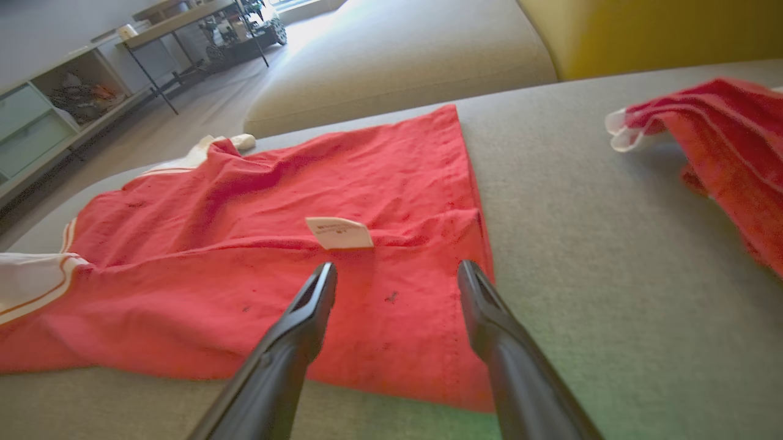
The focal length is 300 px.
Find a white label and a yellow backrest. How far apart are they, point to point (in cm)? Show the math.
White label: at (339, 233), depth ~ 15.8 cm
Yellow backrest: at (642, 30), depth ~ 33.5 cm
Gap in the image plane ~ 38.7 cm
Depth gap = 33.5 - 15.8 = 17.7 cm
Distance = sqrt(gap in the image plane**2 + depth gap**2) = sqrt(38.7**2 + 17.7**2) = 42.6 cm
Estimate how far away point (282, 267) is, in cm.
16.5
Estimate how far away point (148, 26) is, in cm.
217.1
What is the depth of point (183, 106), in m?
2.07
